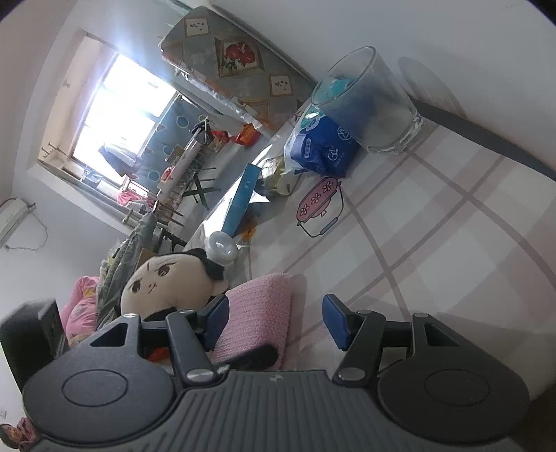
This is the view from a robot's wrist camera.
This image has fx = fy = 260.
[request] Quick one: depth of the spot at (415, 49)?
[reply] 13.5 centimeters.
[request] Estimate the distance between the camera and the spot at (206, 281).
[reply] 31.5 centimeters.
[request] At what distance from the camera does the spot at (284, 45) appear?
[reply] 46.7 centimeters.
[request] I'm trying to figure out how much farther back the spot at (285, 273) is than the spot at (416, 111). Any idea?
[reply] 7.8 centimeters.
